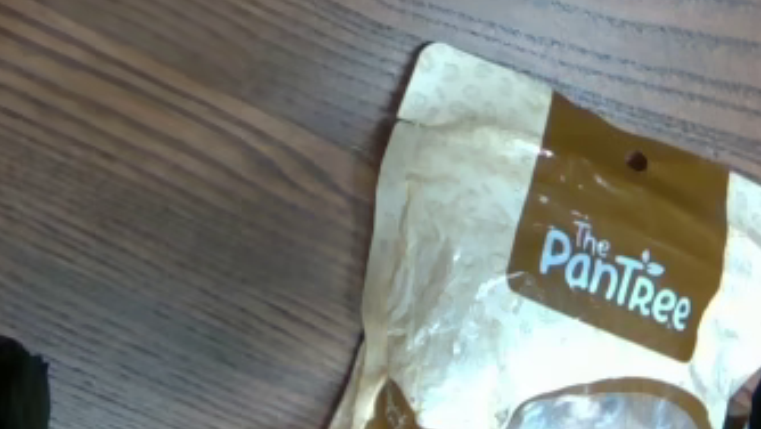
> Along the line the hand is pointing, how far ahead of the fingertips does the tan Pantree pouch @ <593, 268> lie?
About 4.1 inches along the axis.
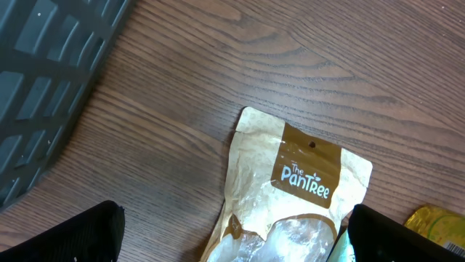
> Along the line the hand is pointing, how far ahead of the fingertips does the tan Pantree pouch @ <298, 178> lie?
About 4.1 inches along the axis.
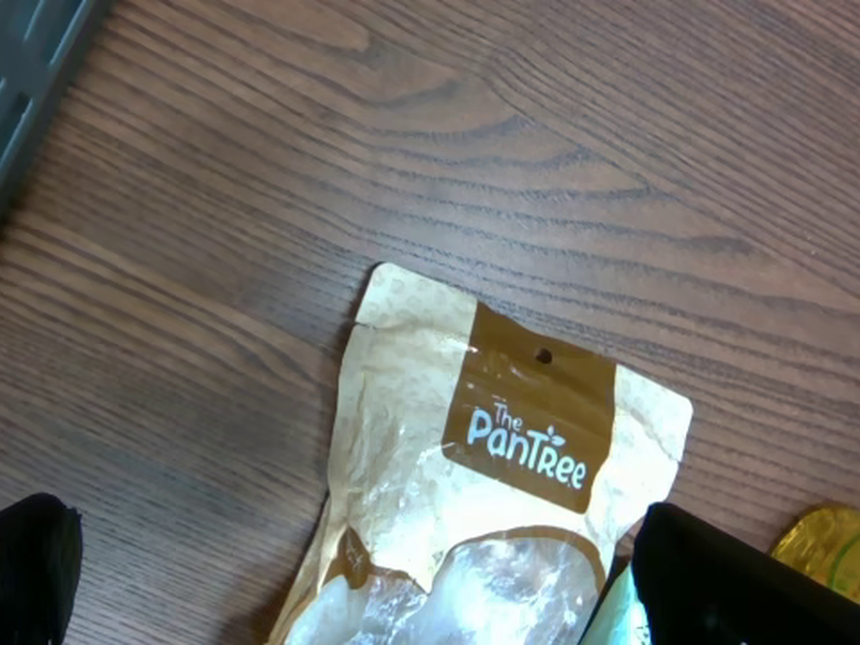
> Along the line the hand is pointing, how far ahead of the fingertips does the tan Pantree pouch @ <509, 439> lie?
About 4.1 inches along the axis.
